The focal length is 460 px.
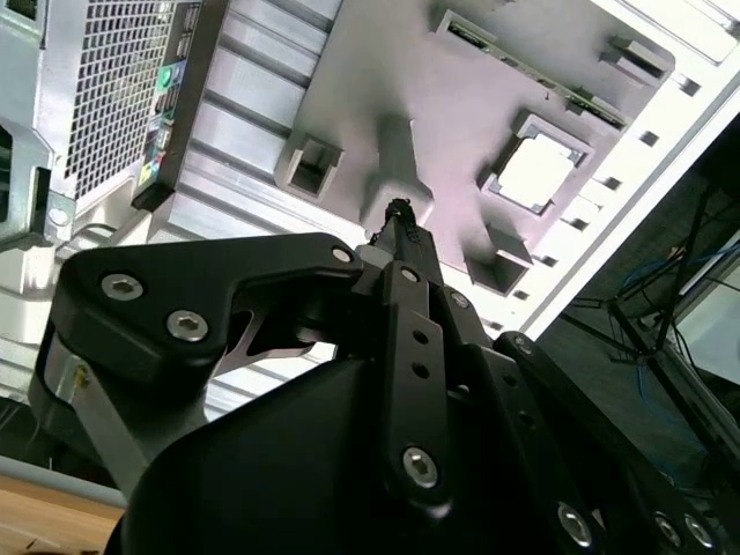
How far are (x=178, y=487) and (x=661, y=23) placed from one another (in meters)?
0.374

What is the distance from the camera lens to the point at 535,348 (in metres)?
0.125

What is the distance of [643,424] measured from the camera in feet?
5.472

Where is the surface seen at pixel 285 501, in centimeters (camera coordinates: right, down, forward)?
(-1.1, 3.0, 6.0)

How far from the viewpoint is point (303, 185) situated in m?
0.323

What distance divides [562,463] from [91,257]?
0.090 metres

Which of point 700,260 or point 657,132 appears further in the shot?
point 700,260

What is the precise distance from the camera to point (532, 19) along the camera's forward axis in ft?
0.962

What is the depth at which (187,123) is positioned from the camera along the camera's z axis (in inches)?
12.72

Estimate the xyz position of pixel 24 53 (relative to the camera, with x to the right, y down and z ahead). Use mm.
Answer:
(-123, -79, 162)

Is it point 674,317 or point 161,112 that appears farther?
point 674,317

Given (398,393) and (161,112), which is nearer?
(398,393)

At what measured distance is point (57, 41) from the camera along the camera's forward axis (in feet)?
0.548

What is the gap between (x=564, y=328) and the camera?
144.9 centimetres

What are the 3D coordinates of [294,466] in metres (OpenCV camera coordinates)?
(-0.011, 0.028, 0.065)

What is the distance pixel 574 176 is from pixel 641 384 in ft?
4.978

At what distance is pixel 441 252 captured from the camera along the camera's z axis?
15.26 inches

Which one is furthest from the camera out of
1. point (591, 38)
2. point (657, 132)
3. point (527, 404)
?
point (657, 132)

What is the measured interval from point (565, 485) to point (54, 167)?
0.753ft

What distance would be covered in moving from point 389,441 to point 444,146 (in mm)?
300

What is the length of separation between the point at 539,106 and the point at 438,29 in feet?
0.311

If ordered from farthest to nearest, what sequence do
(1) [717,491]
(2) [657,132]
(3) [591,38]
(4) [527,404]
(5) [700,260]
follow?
(1) [717,491] > (5) [700,260] > (2) [657,132] > (3) [591,38] > (4) [527,404]

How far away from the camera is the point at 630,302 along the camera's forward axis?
1.301 metres
